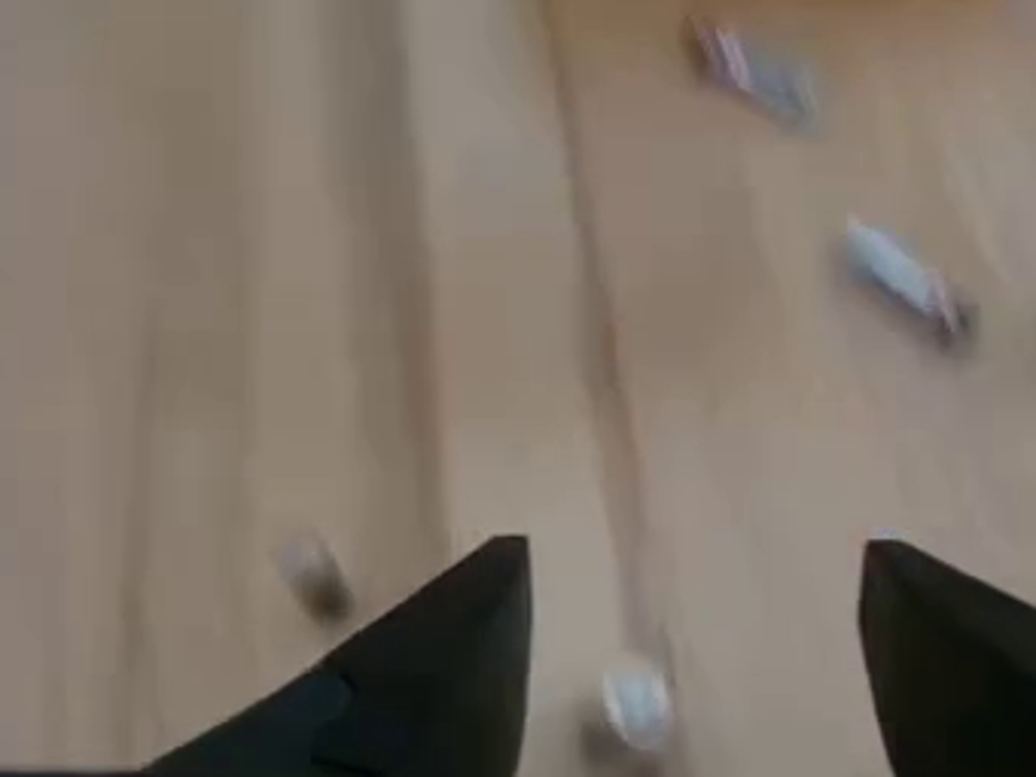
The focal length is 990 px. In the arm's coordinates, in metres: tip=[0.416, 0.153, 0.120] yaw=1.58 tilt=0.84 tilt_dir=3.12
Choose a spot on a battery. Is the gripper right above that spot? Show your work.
Battery: at (632, 708)
Where the gripper would land: (638, 737)
Error right in the picture ~ -0.001 m
Error up in the picture ~ 0.006 m
Picture right, in the arm's axes = (cos(yaw), sin(yaw)) = (cos(1.58), sin(1.58)) = (-0.009, 1.000)
Picture up, in the arm's axes = (-sin(yaw), cos(yaw)) = (-1.000, -0.009)
Move = error right * picture right + error up * picture up = -0.001 * (-0.009, 1.000) + 0.006 * (-1.000, -0.009) = (-0.006, -0.001) m
Target = tip + move = (0.416, 0.153) + (-0.006, -0.001) = (0.410, 0.152) m
Distance to move = sqrt((-0.006)**2 + (-0.001)**2) = 0.006 m
Lined up (within 0.02 m)? 0.006 < 0.02, so yes
